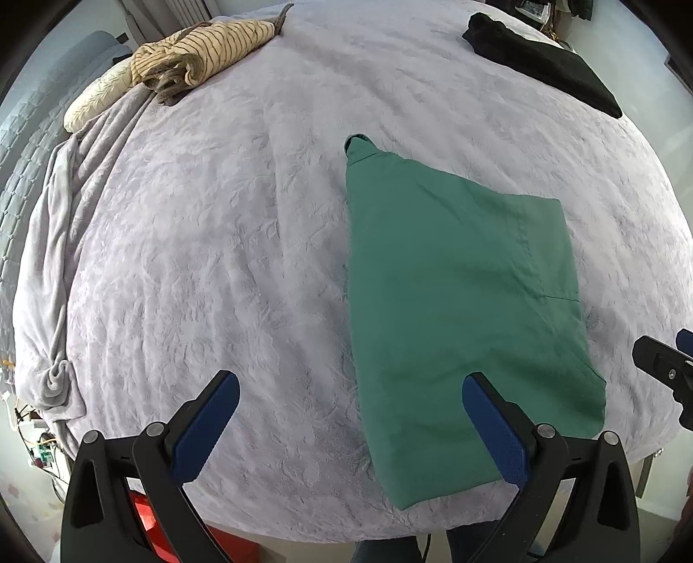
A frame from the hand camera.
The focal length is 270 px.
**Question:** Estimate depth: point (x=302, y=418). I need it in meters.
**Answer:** 0.252

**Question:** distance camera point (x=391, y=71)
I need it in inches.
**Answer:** 15.2

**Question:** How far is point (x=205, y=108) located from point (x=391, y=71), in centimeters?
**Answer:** 41.4

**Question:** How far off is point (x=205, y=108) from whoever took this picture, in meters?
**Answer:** 0.431

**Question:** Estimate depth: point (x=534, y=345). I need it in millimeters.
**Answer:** 222

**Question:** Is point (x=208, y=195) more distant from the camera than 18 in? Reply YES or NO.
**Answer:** NO

